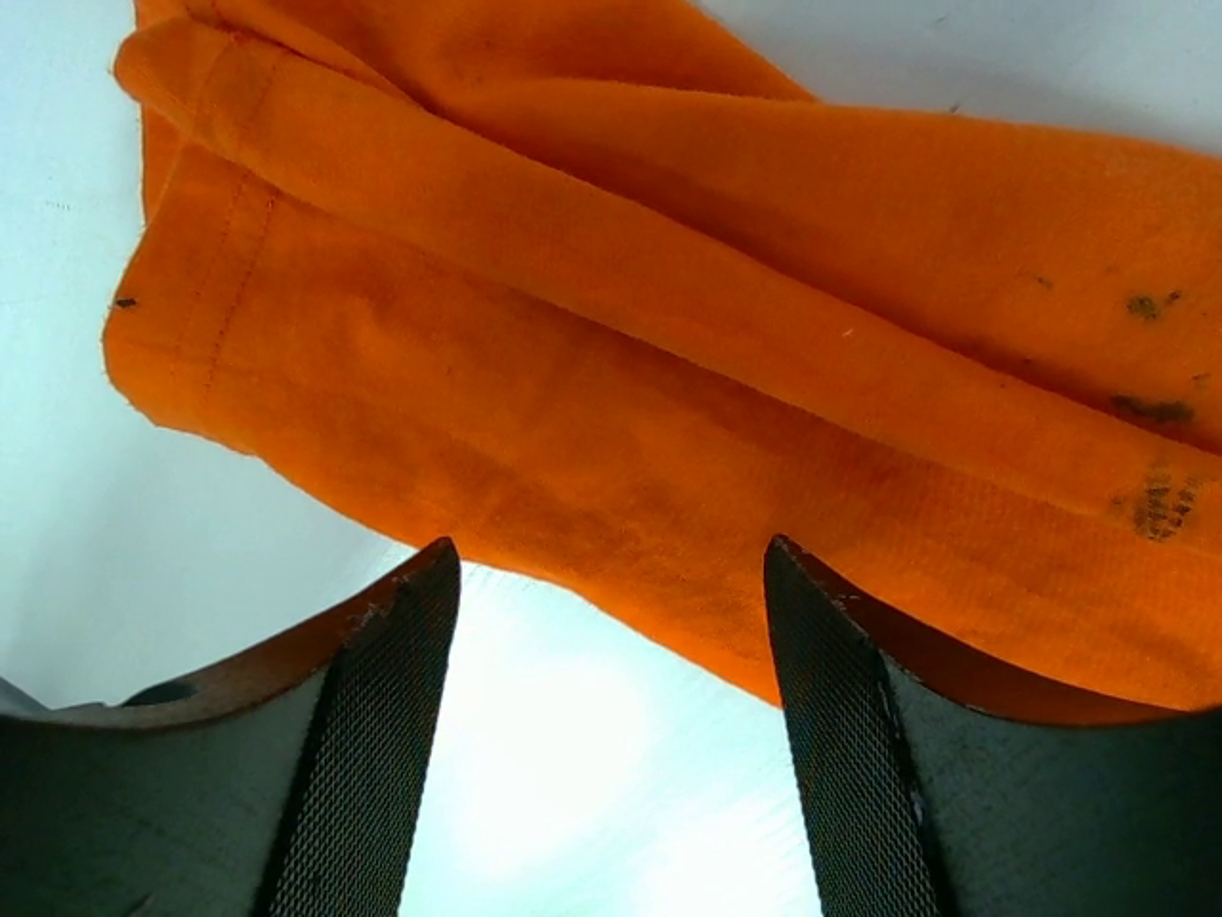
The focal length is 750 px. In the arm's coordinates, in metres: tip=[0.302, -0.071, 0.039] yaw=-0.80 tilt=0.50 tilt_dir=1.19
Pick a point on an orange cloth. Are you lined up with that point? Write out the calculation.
Orange cloth: at (537, 277)
Spot straight below the gripper: (617, 531)
Error right in the picture ≈ -0.012 m
Error up in the picture ≈ 0.054 m
Picture right, in the arm's axes = (cos(yaw), sin(yaw)) = (cos(-0.80), sin(-0.80)) = (0.697, -0.717)
Picture up, in the arm's axes = (-sin(yaw), cos(yaw)) = (0.717, 0.697)
Move = error right × picture right + error up × picture up = -0.012 × (0.697, -0.717) + 0.054 × (0.717, 0.697) = (0.030, 0.046) m
Goal = tip + move = (0.302, -0.071) + (0.030, 0.046) = (0.332, -0.025) m
Length of the move = √(0.030² + 0.046²) = 0.055 m
Lined up (within 0.02 m)? 0.055 ≥ 0.02, so no
